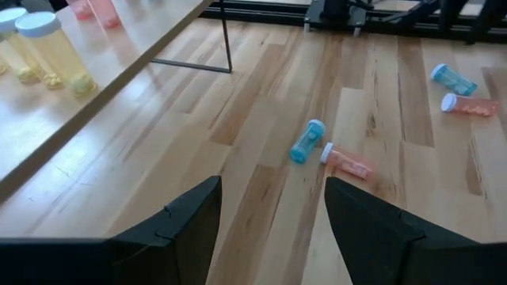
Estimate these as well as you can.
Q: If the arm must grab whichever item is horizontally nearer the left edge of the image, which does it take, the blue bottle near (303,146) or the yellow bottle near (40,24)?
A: the yellow bottle
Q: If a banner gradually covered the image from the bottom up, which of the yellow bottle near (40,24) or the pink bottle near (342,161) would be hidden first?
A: the pink bottle
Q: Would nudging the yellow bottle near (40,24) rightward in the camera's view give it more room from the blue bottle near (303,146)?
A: no
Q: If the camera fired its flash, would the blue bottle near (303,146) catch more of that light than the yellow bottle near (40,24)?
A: no
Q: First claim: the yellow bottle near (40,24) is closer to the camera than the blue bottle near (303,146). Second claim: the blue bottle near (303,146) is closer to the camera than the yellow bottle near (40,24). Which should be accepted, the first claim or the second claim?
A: the first claim
